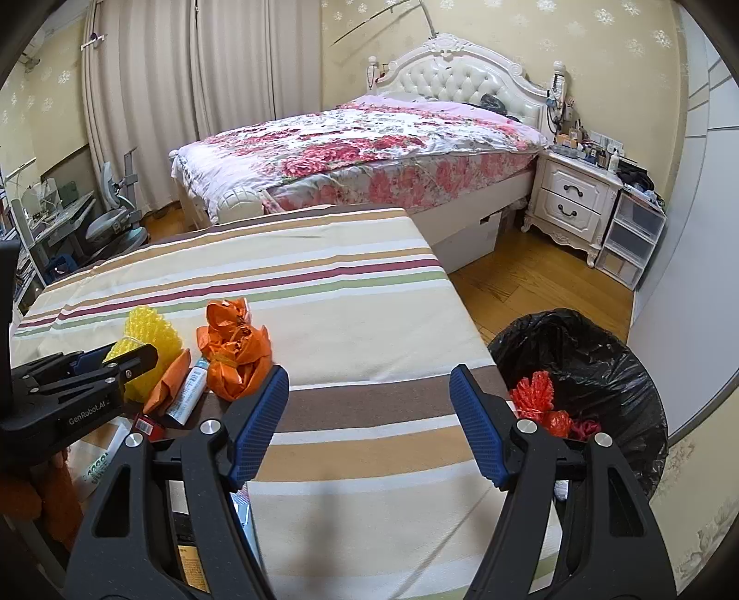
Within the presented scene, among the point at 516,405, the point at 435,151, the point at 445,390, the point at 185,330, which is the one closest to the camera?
the point at 445,390

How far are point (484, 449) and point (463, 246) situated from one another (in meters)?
1.26

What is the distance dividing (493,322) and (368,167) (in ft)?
2.53

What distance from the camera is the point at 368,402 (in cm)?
16.8

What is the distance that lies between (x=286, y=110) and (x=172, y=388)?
3150 millimetres

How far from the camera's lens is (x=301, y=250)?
11.77 inches

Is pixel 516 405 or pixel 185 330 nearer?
pixel 185 330

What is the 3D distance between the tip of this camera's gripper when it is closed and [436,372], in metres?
0.07

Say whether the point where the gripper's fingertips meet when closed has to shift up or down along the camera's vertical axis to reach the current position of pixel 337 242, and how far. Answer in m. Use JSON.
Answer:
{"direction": "up", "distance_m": 0.098}

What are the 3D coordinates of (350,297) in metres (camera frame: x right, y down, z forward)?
(-0.016, -0.001, 0.238)

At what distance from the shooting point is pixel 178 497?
4.41 inches

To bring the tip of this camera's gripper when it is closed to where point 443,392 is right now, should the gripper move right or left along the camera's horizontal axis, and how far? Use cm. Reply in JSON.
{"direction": "right", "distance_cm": 4.6}

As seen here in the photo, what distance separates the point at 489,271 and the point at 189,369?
1.36 m

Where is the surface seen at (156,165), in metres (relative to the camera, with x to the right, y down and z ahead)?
(-1.971, -1.223, 1.854)

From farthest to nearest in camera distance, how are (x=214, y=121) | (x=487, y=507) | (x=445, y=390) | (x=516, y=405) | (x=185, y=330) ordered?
(x=214, y=121) → (x=516, y=405) → (x=185, y=330) → (x=445, y=390) → (x=487, y=507)

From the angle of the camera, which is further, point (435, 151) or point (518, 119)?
point (518, 119)

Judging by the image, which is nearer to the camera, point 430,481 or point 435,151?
point 430,481

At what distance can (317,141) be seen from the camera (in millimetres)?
761

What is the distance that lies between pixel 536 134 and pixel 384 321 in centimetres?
160.8

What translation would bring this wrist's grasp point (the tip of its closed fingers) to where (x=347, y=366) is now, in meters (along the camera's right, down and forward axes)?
(-0.017, 0.010, 0.059)

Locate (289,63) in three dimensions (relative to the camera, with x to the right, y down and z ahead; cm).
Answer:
(-83.5, -242.7, 209.7)

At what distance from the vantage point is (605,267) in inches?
50.30

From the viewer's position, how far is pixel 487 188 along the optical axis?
1107mm

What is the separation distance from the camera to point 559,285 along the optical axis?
1.22 m

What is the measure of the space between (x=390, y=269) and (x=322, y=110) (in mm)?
3268

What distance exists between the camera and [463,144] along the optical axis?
887 mm

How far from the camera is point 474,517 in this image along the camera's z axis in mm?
110
